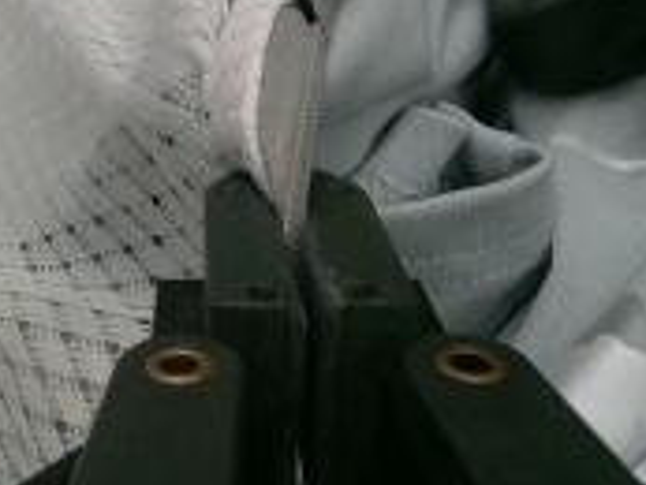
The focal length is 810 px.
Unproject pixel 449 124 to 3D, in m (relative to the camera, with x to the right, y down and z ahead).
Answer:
(0.018, -0.017, 0.122)

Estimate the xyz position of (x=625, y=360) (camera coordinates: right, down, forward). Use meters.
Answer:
(0.043, 0.017, 0.128)

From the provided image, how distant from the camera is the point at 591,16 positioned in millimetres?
110

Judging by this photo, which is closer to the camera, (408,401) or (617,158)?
(408,401)

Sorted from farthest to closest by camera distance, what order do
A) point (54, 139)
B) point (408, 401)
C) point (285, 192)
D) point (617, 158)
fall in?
point (54, 139)
point (617, 158)
point (285, 192)
point (408, 401)

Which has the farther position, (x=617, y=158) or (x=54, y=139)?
(x=54, y=139)

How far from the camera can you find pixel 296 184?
0.097 meters

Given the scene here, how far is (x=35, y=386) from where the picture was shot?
0.439 feet

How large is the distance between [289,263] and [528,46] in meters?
0.052

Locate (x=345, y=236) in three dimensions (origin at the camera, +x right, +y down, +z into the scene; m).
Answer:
(0.002, -0.001, 0.088)

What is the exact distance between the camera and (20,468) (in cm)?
13.2

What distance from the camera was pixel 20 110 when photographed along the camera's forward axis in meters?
0.180

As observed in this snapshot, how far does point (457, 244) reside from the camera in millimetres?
113

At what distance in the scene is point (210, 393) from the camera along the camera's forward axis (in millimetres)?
67

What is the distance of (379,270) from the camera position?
8.2cm

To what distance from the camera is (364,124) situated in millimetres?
120

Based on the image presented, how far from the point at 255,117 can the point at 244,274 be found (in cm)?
2.6

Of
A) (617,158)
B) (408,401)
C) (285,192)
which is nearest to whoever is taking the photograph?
(408,401)

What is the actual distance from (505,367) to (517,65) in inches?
2.61

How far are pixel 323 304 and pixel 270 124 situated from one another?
0.030 metres

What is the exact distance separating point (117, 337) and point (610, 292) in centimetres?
7.5
